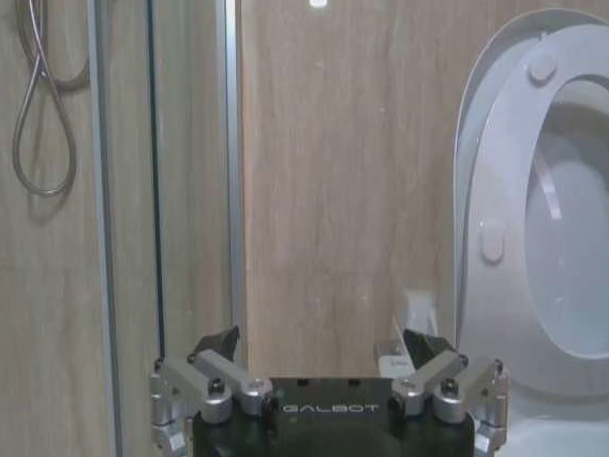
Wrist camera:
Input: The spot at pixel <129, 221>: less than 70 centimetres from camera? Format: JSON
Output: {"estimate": false}
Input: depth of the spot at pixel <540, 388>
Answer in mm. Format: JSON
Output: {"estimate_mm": 480}
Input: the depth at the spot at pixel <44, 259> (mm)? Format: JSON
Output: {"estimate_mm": 888}
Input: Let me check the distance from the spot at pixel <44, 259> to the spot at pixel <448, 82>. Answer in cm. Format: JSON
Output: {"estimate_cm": 106.7}
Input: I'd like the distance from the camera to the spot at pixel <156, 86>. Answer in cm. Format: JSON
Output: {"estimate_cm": 47.5}
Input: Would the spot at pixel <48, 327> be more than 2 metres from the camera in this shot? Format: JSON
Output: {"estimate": false}
